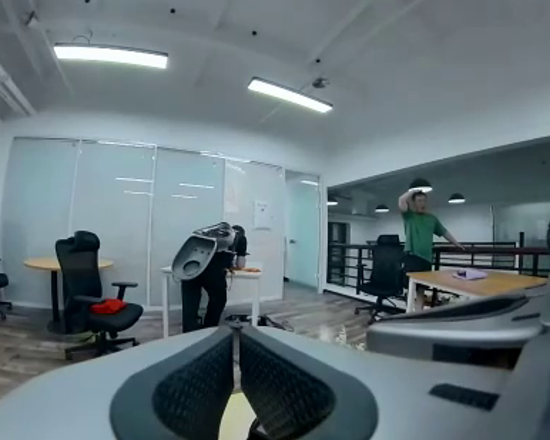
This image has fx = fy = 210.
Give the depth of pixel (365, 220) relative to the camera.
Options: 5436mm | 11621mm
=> 5436mm
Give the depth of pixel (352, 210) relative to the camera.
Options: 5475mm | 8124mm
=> 5475mm
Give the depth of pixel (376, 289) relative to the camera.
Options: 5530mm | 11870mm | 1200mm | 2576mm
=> 2576mm
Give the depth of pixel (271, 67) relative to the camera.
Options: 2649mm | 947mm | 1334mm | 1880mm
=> 2649mm
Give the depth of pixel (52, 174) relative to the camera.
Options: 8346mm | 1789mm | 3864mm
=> 1789mm
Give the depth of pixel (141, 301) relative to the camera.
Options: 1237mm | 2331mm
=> 2331mm
